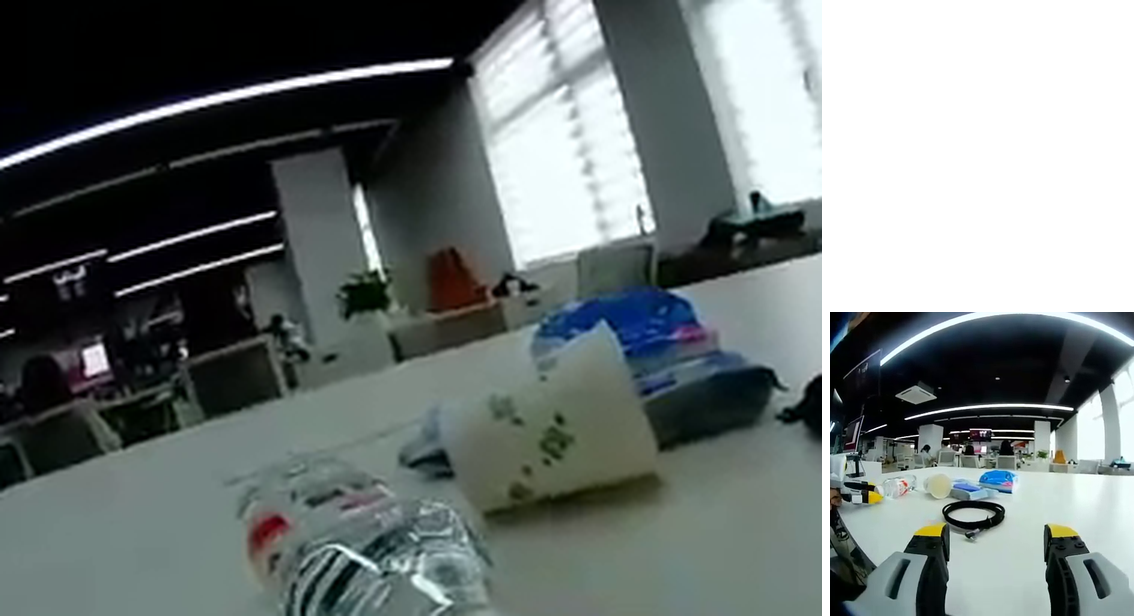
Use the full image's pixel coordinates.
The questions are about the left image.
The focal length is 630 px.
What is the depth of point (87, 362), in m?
2.87
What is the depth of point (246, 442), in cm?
66.6
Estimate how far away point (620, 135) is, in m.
3.51
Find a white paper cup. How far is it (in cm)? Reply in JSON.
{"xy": [552, 451], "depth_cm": 27.9}
